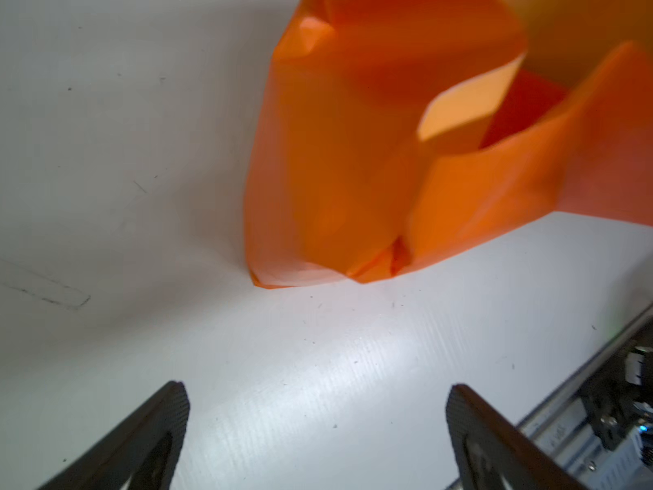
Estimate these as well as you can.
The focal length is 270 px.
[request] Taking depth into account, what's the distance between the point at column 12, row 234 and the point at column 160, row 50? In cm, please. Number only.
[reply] 16.1
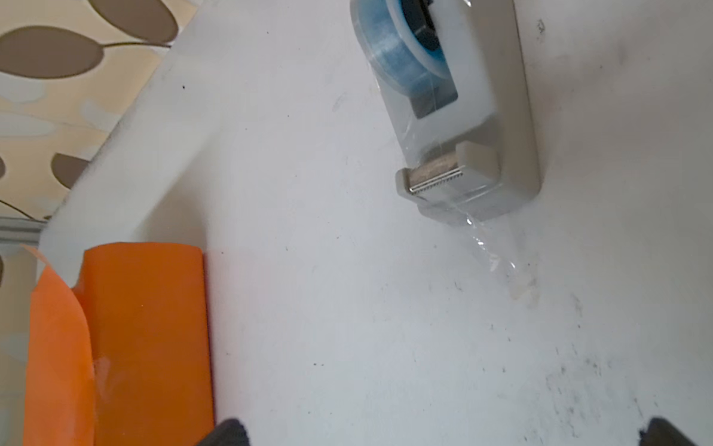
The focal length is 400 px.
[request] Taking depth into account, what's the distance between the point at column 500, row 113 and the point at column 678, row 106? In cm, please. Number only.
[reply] 6.4
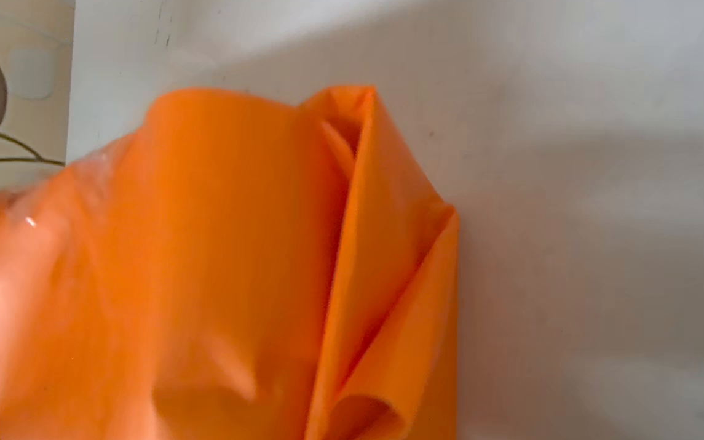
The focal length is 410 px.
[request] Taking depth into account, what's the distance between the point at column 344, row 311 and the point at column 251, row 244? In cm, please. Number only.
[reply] 2.3
